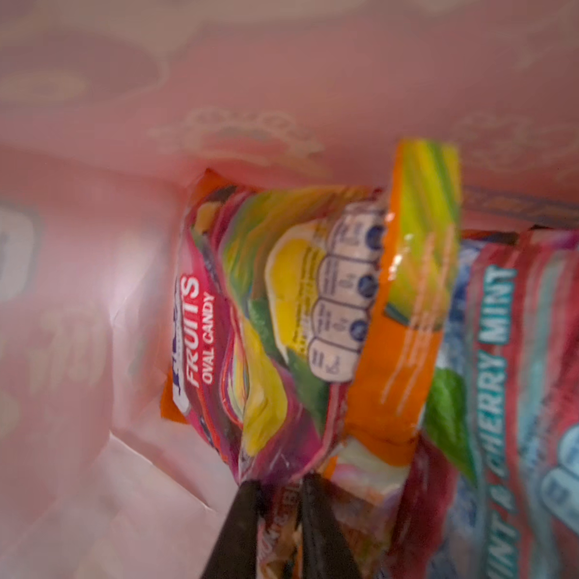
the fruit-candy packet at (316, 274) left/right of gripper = Right.
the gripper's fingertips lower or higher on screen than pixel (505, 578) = Higher.
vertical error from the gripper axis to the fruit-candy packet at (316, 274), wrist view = 6 cm up.
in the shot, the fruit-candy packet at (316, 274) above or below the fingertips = Above.
